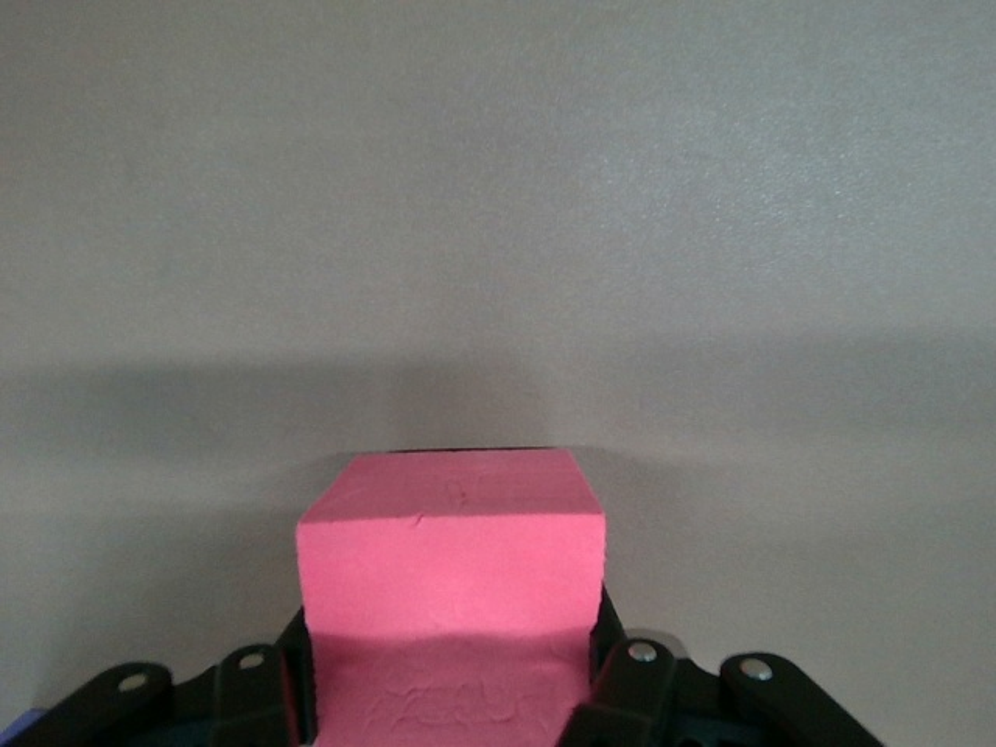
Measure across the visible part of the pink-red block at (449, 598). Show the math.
Real span ≈ 5.8 cm
Opposite edges: (304, 598), (599, 598)
Span in the image = 599 - 304 = 295 px
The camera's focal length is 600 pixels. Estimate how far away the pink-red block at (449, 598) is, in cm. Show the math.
Depth = focal length * real span / span in the image = 600 * 5.8 / 295 = 11.8 cm
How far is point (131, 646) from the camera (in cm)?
20.0
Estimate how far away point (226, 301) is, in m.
0.18
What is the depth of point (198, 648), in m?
0.20
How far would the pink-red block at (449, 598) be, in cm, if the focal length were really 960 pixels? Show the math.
Depth = focal length * real span / span in the image = 960 * 5.8 / 295 = 18.9 cm
